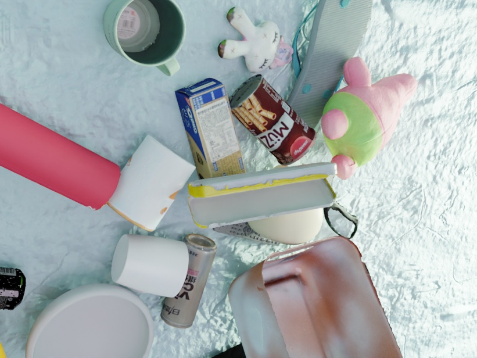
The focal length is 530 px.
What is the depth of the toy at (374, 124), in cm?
82.8
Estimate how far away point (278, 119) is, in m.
0.729
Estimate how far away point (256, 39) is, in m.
0.732
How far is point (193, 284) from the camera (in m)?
0.785
